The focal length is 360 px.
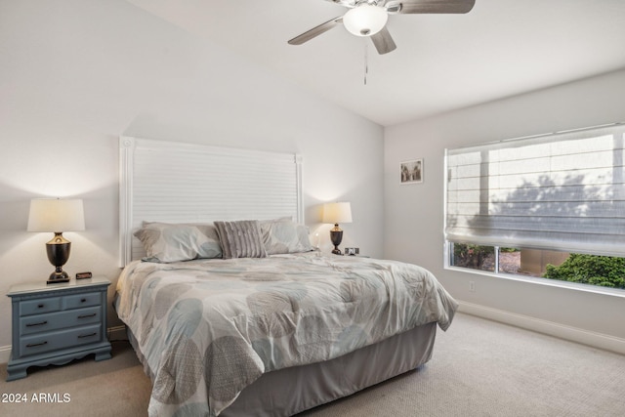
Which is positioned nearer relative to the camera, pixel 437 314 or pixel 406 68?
pixel 437 314

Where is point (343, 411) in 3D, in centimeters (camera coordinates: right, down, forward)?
(18, 120, 211)

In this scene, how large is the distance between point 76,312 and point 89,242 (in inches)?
27.0

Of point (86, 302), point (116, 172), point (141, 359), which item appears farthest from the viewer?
point (116, 172)

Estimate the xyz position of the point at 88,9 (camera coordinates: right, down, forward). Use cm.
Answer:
(-199, -177, 317)

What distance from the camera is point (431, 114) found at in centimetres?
454

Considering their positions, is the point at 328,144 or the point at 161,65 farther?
the point at 328,144

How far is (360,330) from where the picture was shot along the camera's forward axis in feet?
7.10

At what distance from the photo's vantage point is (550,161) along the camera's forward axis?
11.3ft

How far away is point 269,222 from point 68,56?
2.33 m

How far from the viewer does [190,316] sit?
5.36ft

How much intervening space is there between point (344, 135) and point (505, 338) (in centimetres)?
301

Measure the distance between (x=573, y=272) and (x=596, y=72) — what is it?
1.88 meters

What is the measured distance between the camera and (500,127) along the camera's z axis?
385cm

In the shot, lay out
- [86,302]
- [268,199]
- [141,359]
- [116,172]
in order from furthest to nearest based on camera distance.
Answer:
1. [268,199]
2. [116,172]
3. [86,302]
4. [141,359]

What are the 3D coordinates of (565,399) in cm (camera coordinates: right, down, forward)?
(159, 120, 224)

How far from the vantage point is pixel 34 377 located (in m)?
2.54

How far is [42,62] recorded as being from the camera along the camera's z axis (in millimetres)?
2980

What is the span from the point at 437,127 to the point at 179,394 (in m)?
4.11

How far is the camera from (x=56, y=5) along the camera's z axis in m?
3.04

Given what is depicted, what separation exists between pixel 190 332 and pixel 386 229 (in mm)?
3963

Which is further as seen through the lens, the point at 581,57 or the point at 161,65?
the point at 161,65

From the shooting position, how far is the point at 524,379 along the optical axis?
2502 mm
